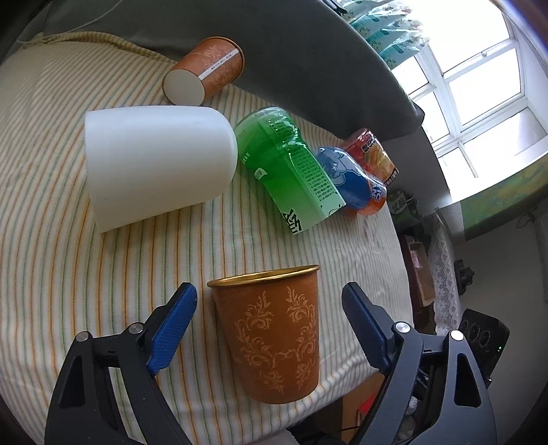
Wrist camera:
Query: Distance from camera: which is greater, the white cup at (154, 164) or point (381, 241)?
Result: point (381, 241)
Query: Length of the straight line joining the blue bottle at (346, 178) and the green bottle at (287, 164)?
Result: 3.6 inches
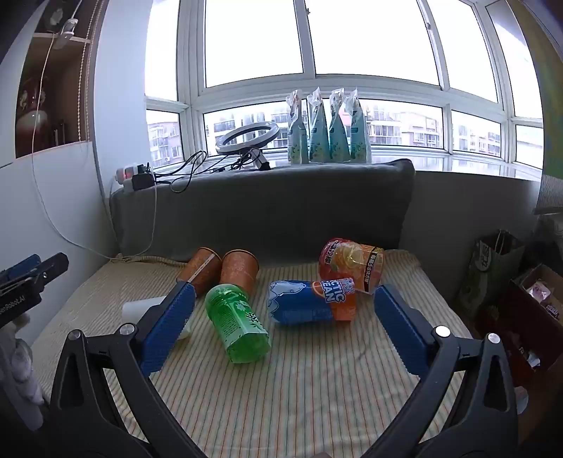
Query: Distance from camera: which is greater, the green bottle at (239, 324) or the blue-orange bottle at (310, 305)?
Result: the blue-orange bottle
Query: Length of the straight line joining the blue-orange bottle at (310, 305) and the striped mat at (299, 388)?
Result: 4.4 inches
